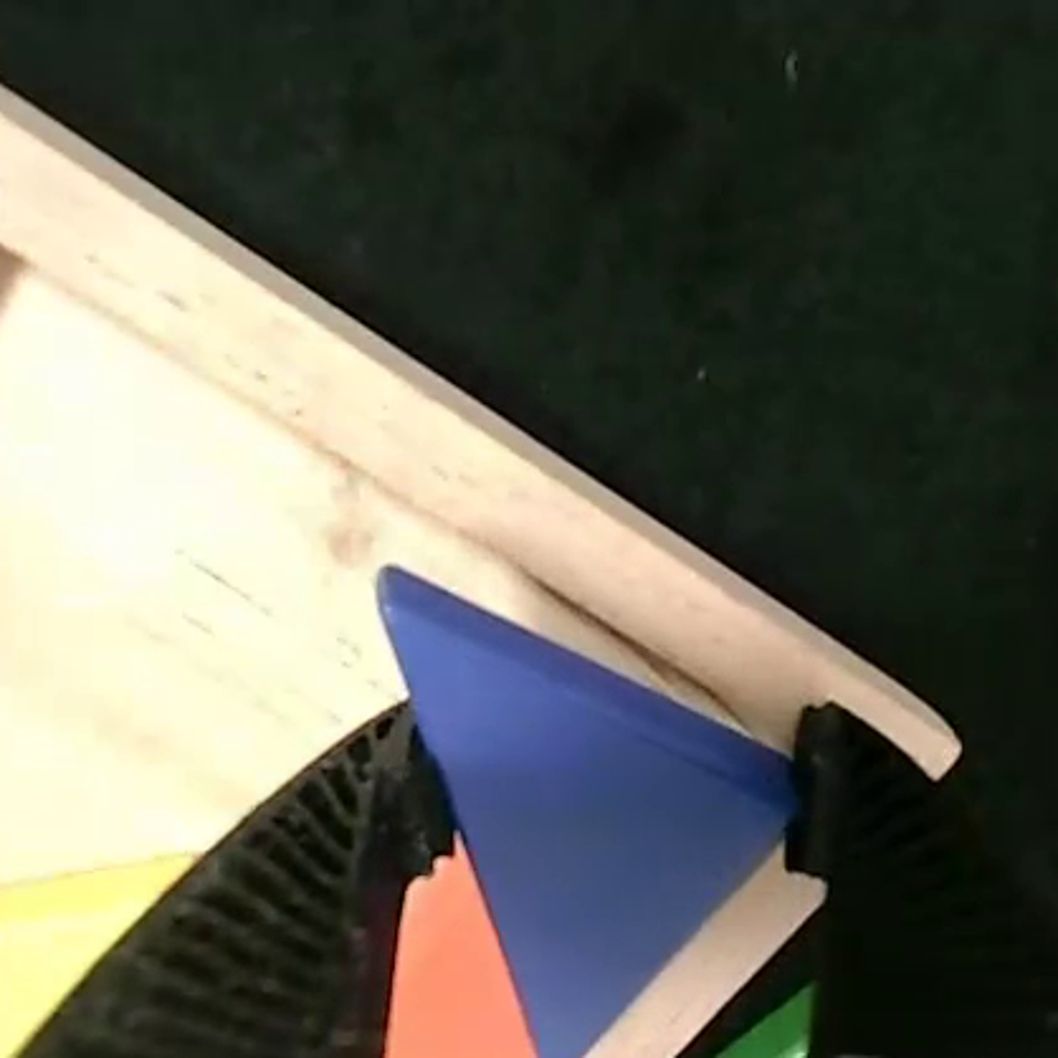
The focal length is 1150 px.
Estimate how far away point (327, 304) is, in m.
0.114
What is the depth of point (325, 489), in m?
0.121
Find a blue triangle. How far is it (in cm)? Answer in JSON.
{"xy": [616, 811], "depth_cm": 11.8}
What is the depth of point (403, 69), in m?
0.108
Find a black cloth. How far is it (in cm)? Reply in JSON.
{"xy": [892, 289], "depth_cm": 11.6}
